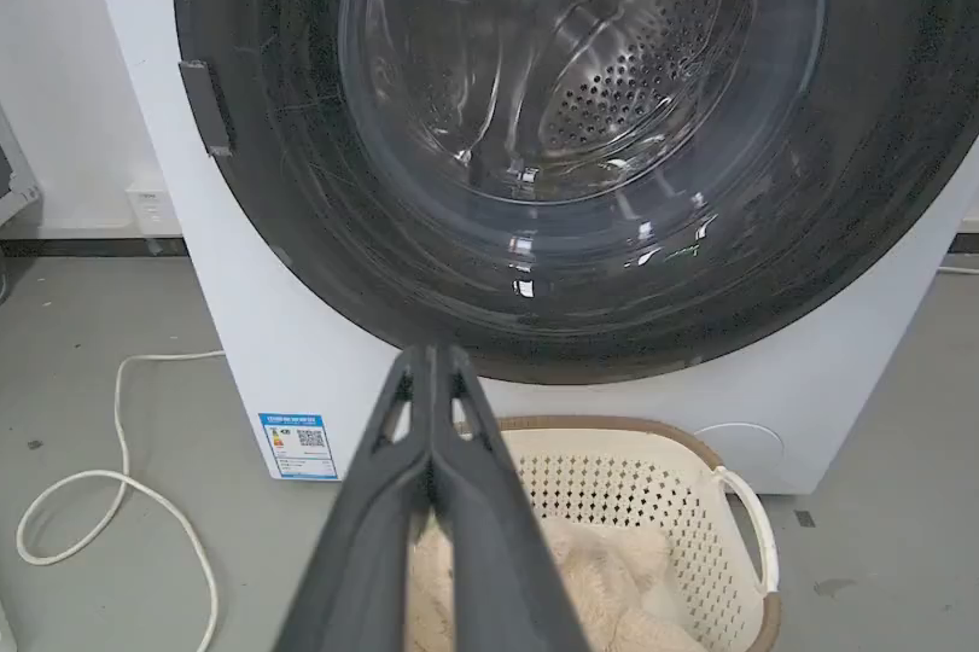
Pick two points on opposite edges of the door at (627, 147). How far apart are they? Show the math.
Real size ≈ 48.1 cm
Endpoints: (207, 147), (972, 147)
Size in pixels = 972 − 207 = 765 px
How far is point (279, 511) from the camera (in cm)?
69.4
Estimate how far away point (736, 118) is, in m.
0.42
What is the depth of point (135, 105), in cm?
100.9
